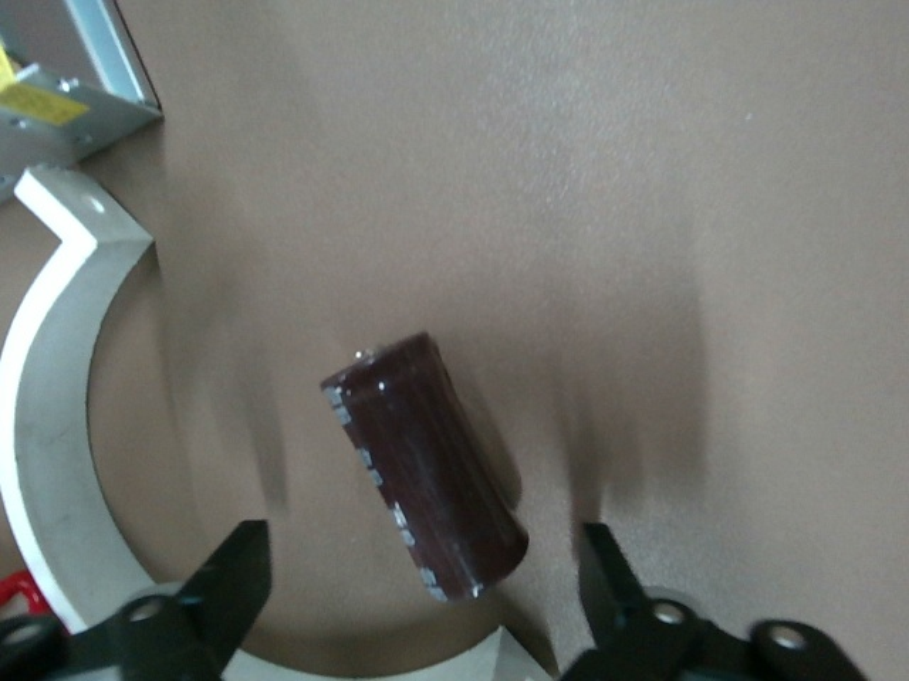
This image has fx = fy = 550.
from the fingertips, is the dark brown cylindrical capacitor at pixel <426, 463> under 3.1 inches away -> Yes.
